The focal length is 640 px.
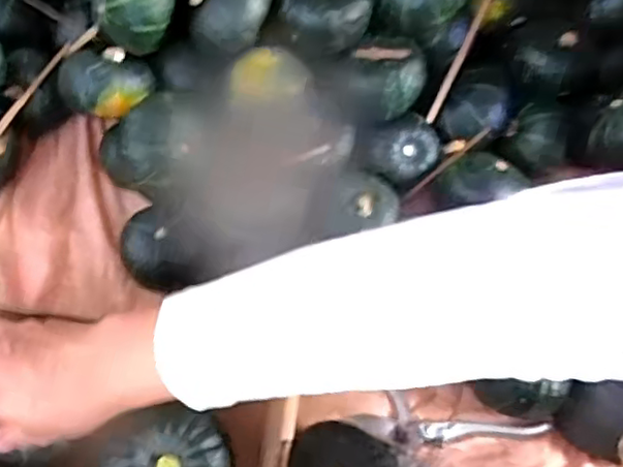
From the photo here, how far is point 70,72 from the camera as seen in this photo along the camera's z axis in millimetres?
609

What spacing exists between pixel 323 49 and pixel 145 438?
0.40 metres

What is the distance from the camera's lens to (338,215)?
0.64 metres

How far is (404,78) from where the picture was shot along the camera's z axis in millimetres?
659

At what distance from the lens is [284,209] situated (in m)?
0.62

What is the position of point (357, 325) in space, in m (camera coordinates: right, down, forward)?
(0.020, 0.045, 0.308)

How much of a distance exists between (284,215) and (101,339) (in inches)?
12.15

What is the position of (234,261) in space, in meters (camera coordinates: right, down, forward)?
(-0.077, 0.028, 0.606)

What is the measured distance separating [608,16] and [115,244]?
1.820 ft

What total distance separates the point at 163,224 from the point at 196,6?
217mm

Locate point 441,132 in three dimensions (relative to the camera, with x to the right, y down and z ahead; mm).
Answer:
(128, -102, 718)

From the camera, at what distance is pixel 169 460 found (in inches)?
15.75

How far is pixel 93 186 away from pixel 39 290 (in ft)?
0.42

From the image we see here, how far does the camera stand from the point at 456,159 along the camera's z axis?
2.328 ft

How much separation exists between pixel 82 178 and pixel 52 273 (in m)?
0.11

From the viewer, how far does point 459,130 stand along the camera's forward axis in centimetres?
72.0

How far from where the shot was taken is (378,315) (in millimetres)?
305

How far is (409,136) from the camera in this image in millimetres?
702
